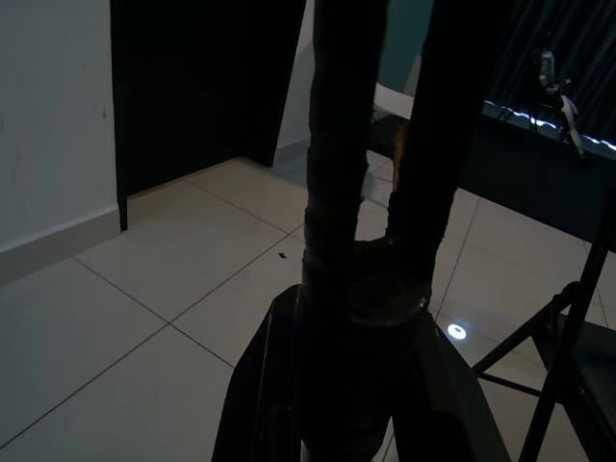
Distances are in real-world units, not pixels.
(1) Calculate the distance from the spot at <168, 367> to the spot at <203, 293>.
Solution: ~23.3 cm
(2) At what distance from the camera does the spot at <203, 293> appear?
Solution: ~104.6 cm
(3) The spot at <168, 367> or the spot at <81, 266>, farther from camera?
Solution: the spot at <81, 266>
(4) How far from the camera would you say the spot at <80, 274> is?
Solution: ~98.4 cm
